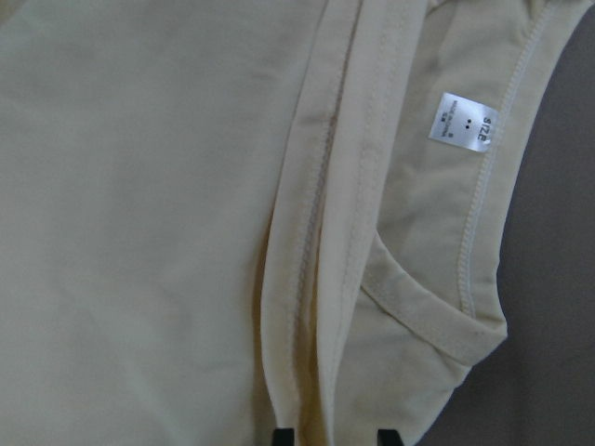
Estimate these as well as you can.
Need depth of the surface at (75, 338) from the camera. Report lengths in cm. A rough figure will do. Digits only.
18

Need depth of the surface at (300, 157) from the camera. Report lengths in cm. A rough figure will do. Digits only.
18

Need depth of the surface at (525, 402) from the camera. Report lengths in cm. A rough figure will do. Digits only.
18

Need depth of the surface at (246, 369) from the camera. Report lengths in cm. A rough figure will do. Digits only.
18

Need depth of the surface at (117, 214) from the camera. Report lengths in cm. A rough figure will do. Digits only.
18

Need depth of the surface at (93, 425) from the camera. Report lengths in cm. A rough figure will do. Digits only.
17

